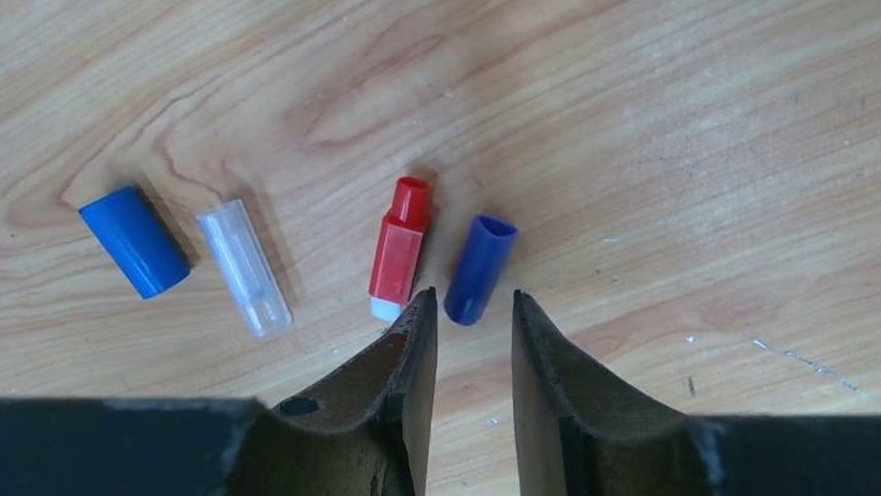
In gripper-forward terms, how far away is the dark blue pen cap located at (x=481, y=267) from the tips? Around 6 millimeters.
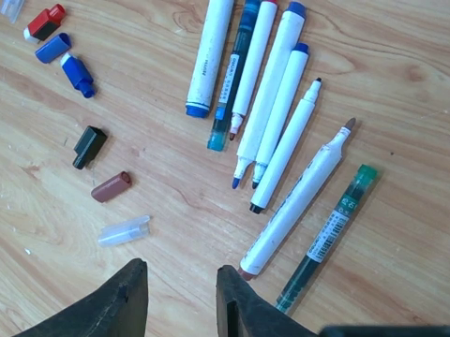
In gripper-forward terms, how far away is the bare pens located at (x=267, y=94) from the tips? Around 127 millimeters.
